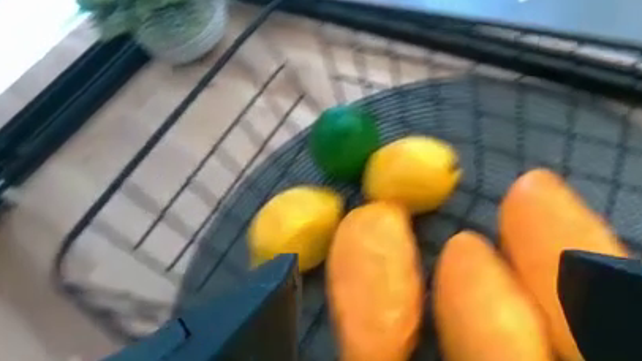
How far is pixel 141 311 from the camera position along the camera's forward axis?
1.329ft

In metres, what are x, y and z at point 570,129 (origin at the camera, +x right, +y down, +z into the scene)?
(0.179, -0.037, 0.348)

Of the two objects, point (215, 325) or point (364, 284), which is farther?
point (364, 284)

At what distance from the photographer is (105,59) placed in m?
0.62

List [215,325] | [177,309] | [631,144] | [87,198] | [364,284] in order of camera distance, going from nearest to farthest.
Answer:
[215,325] → [364,284] → [631,144] → [177,309] → [87,198]

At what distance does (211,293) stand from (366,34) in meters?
0.28

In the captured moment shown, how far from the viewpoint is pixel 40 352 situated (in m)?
0.42

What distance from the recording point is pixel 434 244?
33.8 cm

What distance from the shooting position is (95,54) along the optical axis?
621mm

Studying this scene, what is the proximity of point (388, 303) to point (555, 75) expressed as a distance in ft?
0.75

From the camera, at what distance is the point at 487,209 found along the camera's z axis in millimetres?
339

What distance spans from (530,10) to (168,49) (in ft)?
4.77

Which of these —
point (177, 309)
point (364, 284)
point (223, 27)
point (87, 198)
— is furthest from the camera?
point (223, 27)

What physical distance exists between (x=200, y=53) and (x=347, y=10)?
0.523 ft

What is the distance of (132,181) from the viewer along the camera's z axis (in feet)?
1.62

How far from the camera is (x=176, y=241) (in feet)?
1.42

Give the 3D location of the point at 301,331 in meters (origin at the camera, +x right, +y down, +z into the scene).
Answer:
(-0.012, 0.100, 0.342)

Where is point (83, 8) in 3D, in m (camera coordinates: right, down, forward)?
(-0.217, -0.158, 0.500)

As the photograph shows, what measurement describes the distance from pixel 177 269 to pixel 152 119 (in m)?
0.19

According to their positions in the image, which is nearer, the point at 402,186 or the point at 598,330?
the point at 598,330

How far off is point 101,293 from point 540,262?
34.0 centimetres

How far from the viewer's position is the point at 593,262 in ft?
0.28

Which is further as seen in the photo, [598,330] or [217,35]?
[217,35]
